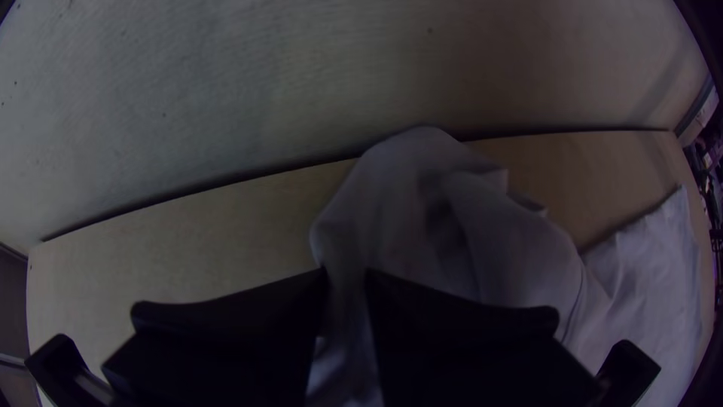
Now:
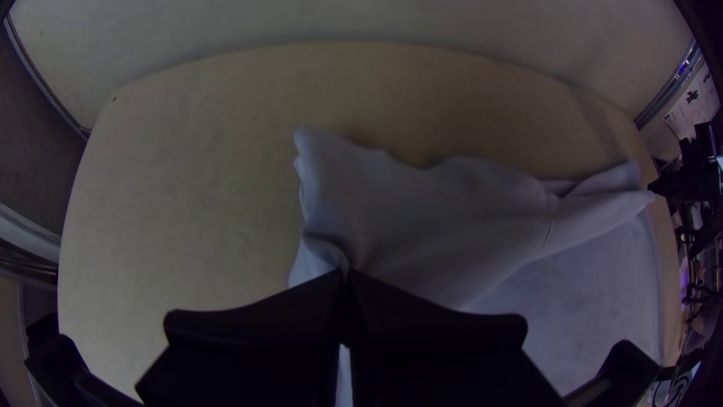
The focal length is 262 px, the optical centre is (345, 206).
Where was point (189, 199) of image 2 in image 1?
out of view
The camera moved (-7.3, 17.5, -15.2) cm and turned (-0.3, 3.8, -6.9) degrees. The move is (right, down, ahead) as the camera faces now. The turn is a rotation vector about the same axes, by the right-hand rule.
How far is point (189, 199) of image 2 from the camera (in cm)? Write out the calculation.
In image 1: out of view, so can't triangulate
Depth ≈ 19.3 cm
